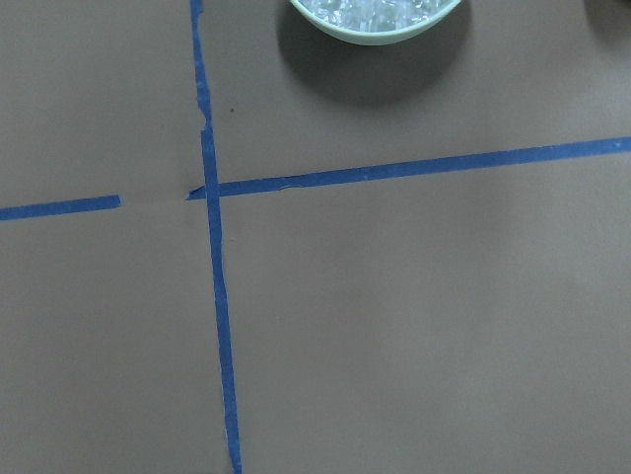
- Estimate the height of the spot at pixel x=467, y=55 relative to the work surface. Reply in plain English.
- Relative to the work surface, the height of the spot at pixel x=467, y=55 is 0.0 inches.
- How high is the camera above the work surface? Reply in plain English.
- The camera is 12.9 inches above the work surface.
